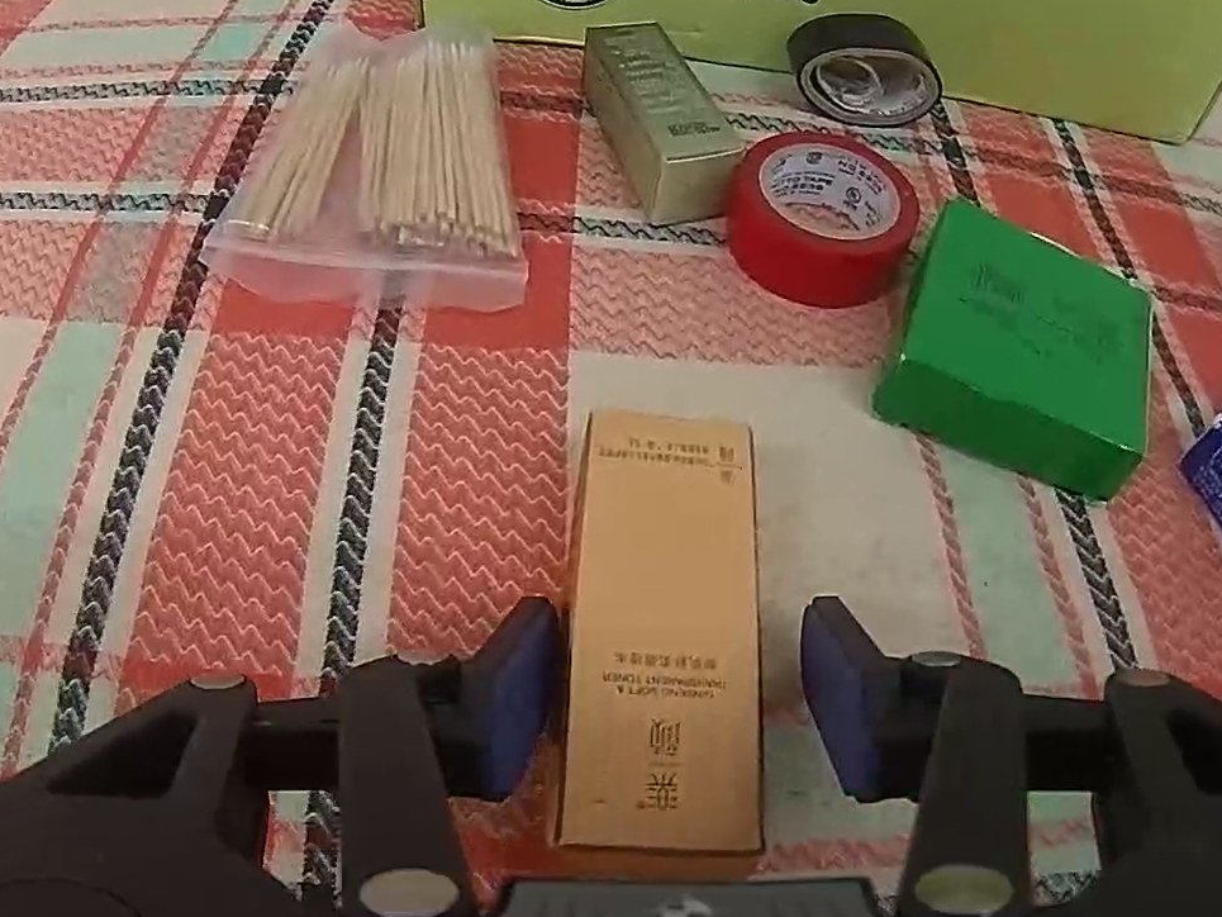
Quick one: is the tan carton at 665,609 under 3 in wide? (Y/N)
Y
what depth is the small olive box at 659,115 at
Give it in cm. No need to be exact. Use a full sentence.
Relative to the camera, the small olive box at 659,115 sits at a depth of 23 cm.
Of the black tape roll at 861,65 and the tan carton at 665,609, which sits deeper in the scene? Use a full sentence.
Ranking the black tape roll at 861,65 and the tan carton at 665,609 by depth, the farther comes out as the black tape roll.
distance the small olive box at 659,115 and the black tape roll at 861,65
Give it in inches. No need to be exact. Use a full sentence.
A straight line from the small olive box at 659,115 to the black tape roll at 861,65 would be 3 in long.
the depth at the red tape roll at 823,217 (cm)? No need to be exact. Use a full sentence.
Seen from the camera, the red tape roll at 823,217 lies at a depth of 22 cm.
